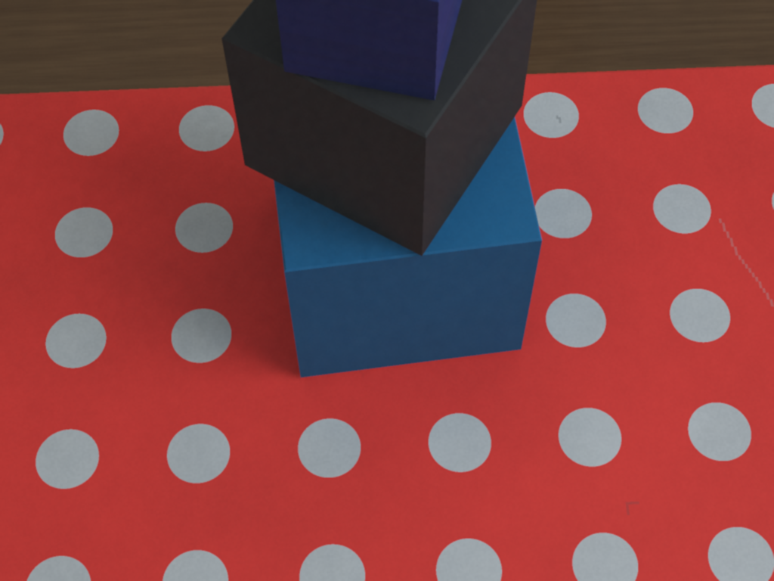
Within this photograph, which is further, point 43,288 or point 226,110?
point 226,110

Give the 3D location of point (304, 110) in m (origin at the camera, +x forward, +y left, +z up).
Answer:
(0.261, 0.016, 0.035)

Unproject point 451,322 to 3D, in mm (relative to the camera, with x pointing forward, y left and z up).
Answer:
(316, -15, -8)

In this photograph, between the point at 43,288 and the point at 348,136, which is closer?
the point at 348,136

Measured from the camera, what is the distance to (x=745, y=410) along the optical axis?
0.327 meters

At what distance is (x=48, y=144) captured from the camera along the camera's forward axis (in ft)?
1.197

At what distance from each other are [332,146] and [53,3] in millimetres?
1185

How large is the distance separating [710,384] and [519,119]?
0.090 metres

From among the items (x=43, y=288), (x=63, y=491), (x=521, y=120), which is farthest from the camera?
(x=521, y=120)

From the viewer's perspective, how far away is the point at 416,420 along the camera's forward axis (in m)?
0.326

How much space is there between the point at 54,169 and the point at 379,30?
0.511ft

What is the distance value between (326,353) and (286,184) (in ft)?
0.161

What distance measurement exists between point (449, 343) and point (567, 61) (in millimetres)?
1050

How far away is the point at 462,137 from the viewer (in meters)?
0.268

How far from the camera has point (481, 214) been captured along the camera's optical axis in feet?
0.948

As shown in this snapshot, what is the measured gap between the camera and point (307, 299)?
0.296 metres

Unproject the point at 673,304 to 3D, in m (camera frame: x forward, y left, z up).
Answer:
(0.341, -0.073, -0.004)

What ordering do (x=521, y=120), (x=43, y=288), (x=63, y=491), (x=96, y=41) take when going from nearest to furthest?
(x=63, y=491) → (x=43, y=288) → (x=521, y=120) → (x=96, y=41)

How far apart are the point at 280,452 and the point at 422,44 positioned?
125 millimetres

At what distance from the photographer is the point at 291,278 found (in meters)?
0.286

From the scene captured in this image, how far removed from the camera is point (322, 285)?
0.291 m

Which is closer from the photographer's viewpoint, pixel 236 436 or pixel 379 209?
pixel 379 209

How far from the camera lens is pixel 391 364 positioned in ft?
1.088
